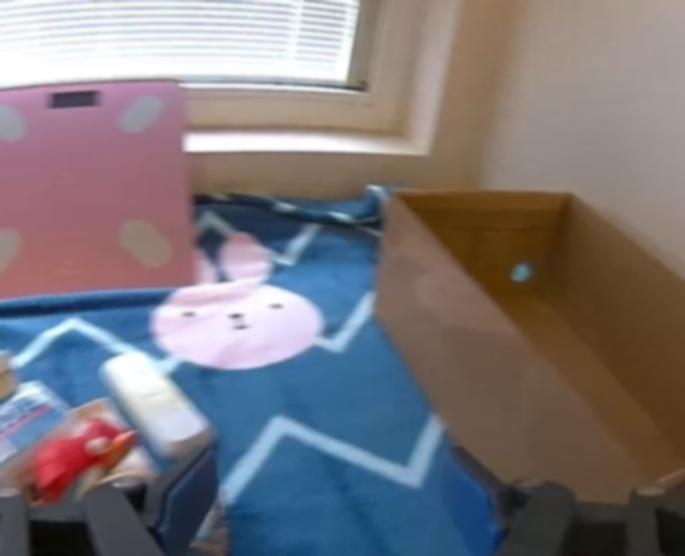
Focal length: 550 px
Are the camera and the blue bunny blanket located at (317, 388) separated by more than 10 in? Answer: yep
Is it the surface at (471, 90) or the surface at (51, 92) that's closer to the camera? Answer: It looks like the surface at (51, 92) is nearer.
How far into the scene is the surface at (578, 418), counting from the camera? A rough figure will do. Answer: I'd say 11 in.
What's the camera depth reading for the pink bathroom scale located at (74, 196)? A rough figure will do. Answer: The camera is 20 in from the pink bathroom scale located at (74, 196).
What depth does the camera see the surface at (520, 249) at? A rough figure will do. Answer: Looks like 22 in.
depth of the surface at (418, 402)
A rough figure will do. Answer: It's 17 in away.
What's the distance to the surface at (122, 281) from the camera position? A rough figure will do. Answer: The surface at (122, 281) sits about 20 in away.
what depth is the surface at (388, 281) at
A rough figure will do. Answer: It's roughly 20 in from the lens.
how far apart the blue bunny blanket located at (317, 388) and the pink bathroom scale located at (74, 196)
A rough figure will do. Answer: Somewhere around 13 in.
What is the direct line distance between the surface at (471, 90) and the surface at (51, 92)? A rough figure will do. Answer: That's roughly 21 in.
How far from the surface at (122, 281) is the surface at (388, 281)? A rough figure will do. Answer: ~10 in
